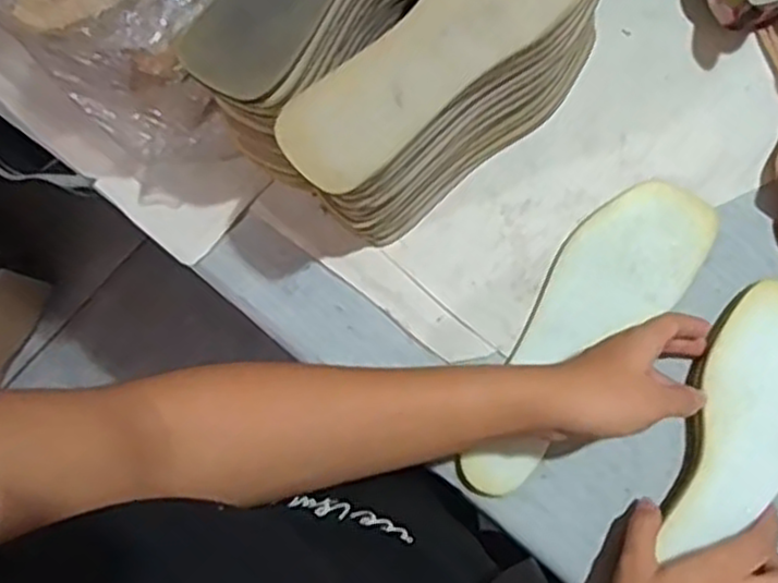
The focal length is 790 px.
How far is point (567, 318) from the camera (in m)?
0.538
